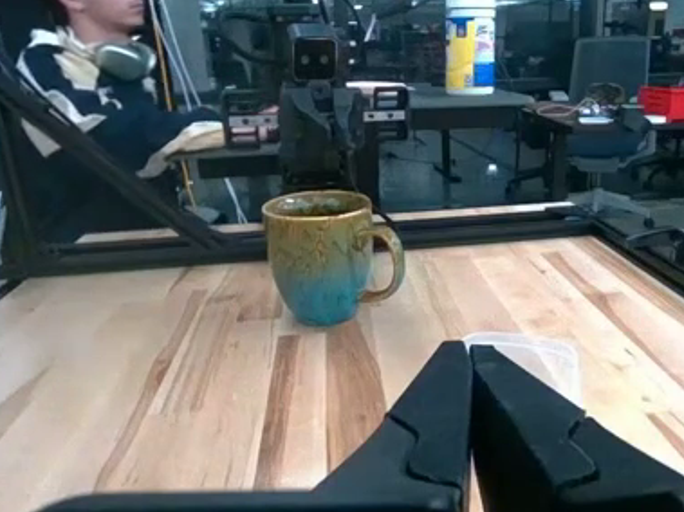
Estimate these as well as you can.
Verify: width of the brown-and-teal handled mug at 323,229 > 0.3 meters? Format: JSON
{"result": false}
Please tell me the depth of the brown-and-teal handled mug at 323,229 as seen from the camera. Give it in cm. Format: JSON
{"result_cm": 50}
